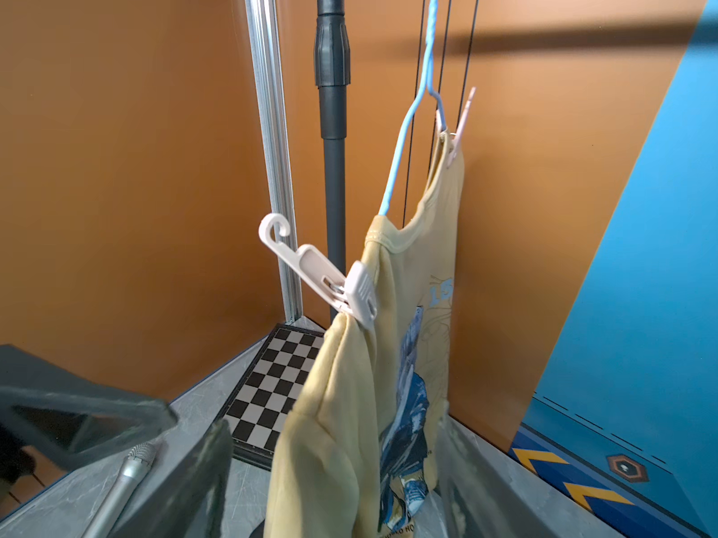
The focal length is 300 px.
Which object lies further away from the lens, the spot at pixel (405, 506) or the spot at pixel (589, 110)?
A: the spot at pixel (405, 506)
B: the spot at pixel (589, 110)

A

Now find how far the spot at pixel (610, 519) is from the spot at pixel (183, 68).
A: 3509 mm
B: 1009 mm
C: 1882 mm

B

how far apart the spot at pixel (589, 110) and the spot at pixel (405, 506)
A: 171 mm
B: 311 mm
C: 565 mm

C

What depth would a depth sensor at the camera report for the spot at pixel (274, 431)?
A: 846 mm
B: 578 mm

B

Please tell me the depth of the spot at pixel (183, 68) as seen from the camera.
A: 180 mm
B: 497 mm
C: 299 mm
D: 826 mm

B

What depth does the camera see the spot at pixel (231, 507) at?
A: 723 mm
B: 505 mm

B

